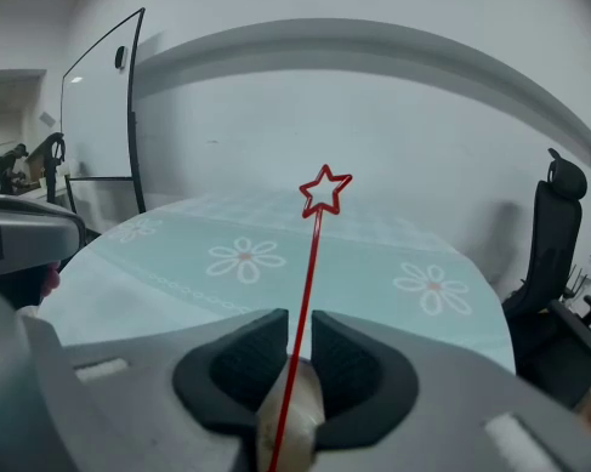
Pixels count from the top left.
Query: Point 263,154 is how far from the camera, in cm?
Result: 87.0
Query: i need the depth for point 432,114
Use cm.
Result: 61.9
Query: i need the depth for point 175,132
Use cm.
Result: 90.6
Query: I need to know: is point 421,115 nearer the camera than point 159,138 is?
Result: Yes
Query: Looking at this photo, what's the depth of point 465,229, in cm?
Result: 80.6
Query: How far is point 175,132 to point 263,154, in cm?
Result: 61.5
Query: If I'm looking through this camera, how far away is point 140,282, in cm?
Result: 28.1
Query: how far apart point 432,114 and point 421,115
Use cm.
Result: 5.9
